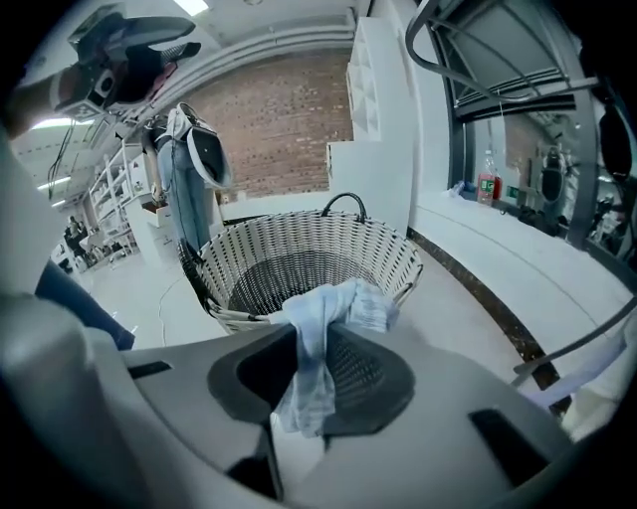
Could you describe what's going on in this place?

A gripper is holding a pale blue and white cloth in front of a woven basket in a bright indoor room. A person in jeans stands further back near a brick wall, with white shelves on the left. On the right, a bottle with a red label sits on a ledge by a dark-framed window.

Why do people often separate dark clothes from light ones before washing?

They do it so that dye from the dark clothes doesn't stain the light ones.

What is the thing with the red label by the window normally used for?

Holding a drink.

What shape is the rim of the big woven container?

Its rim is round.

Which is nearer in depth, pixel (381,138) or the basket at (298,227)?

basket at (298,227)

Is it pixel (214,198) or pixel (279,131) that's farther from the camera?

pixel (214,198)

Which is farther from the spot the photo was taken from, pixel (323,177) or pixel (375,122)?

pixel (323,177)

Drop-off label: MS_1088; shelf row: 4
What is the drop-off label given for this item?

The drop-off label is MS_1088.

